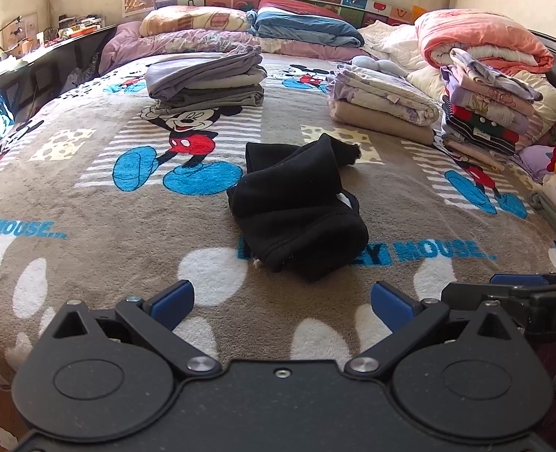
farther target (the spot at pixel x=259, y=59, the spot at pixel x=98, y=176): The spot at pixel x=259, y=59
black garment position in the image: x=297, y=199
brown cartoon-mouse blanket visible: Yes
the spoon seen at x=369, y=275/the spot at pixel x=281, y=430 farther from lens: Not in view
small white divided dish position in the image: Not found
